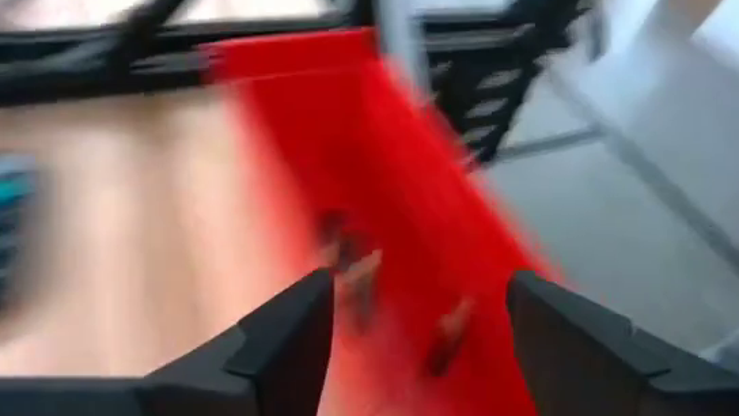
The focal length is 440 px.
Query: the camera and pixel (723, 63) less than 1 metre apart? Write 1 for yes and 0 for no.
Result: 0
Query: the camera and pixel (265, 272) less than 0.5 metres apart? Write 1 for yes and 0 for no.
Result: 1
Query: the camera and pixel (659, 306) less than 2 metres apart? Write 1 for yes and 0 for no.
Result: 1
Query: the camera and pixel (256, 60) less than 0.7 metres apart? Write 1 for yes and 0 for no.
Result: 1
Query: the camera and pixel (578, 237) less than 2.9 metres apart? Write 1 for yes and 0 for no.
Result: 1
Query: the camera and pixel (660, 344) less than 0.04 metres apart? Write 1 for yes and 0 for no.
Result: 0
